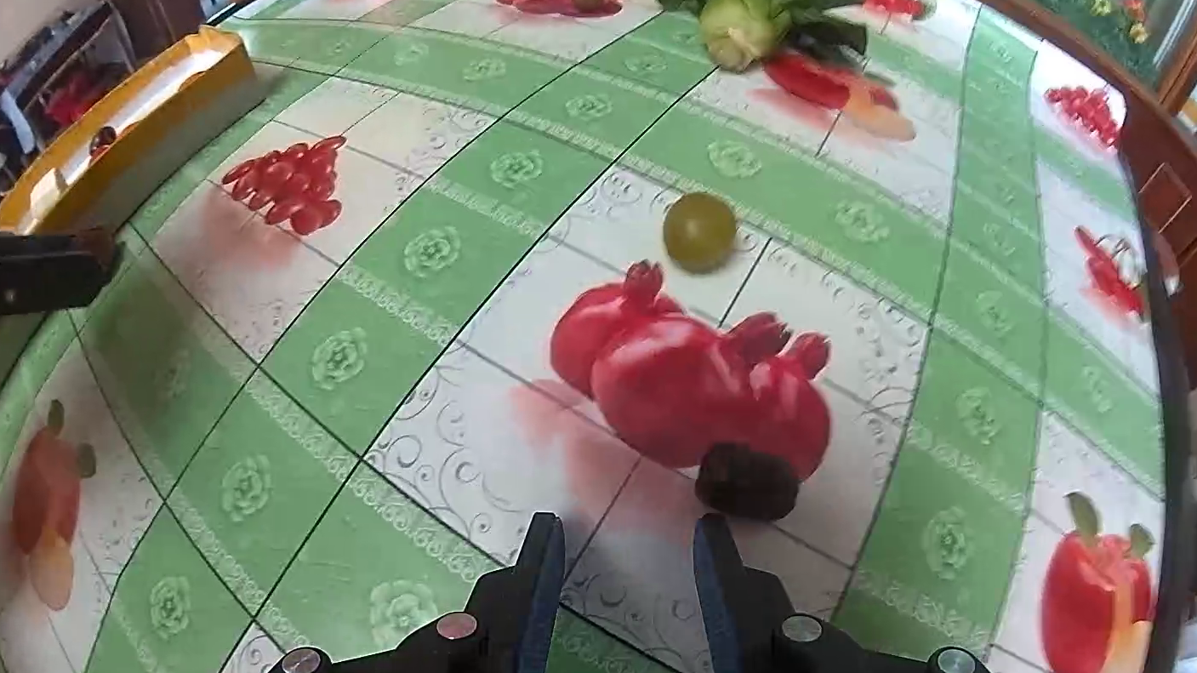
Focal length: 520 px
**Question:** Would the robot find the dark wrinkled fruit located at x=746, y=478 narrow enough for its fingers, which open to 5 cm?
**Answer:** Yes

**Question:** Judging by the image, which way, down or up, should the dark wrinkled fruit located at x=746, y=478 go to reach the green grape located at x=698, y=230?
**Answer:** Up

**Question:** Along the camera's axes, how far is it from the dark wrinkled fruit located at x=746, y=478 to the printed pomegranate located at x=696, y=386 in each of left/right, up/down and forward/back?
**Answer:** 1.1 cm to the left, then 2.4 cm up, then 1.8 cm forward

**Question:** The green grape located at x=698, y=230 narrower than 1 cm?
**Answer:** No

